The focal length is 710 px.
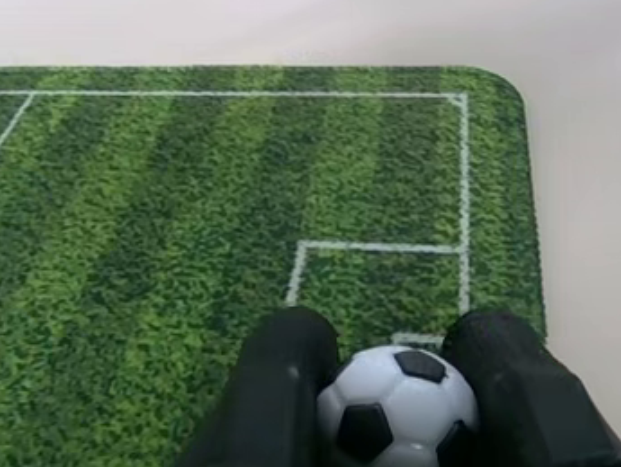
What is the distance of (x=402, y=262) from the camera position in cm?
12.5

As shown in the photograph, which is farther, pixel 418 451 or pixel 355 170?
pixel 355 170

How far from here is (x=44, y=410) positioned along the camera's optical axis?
0.107 meters

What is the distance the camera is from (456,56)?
0.184m

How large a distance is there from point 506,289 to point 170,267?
5.9 centimetres

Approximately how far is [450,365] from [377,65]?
0.334 feet

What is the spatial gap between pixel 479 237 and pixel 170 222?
0.191 feet

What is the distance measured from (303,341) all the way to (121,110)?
0.104 meters

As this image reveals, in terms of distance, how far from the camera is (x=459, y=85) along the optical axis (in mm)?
164

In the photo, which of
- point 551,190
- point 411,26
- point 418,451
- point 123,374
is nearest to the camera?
point 418,451

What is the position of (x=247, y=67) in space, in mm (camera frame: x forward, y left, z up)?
(179, 15, 40)

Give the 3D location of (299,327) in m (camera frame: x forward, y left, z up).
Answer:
(0.087, 0.001, -0.012)

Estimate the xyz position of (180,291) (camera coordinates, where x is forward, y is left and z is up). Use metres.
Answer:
(0.124, 0.022, -0.010)

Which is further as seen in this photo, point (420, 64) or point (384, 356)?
point (420, 64)

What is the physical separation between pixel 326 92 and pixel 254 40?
0.041 m

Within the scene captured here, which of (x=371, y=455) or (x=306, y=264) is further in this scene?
(x=306, y=264)

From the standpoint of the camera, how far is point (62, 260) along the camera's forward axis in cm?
13.3

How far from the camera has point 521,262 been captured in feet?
0.403

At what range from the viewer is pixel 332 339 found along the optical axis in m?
0.091

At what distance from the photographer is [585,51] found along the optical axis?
0.182m

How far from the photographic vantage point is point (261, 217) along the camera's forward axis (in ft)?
0.448

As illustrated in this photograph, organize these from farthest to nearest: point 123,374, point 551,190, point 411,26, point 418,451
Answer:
point 411,26 → point 551,190 → point 123,374 → point 418,451

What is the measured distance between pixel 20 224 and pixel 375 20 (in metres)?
0.112
